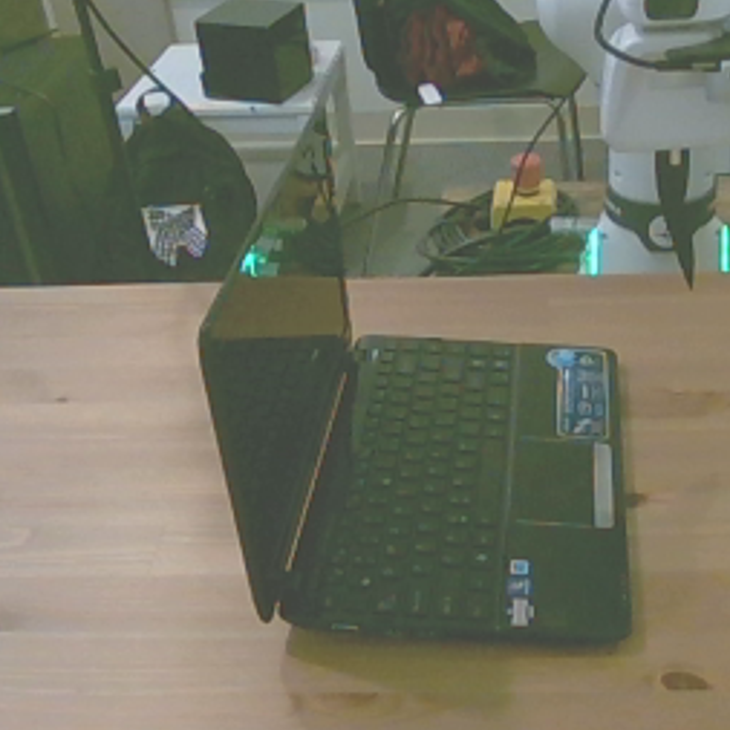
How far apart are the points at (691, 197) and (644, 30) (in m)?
0.115
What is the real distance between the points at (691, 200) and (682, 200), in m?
0.006
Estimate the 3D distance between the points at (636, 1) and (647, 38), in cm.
2.4
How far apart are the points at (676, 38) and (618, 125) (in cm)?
6.3
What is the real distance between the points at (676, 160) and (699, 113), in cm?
3.4
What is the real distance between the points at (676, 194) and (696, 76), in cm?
7.7
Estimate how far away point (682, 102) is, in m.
0.696
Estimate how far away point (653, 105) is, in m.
0.697
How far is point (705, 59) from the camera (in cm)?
68.6
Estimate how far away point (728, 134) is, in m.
0.704
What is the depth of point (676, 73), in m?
0.691
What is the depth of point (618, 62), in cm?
68.0
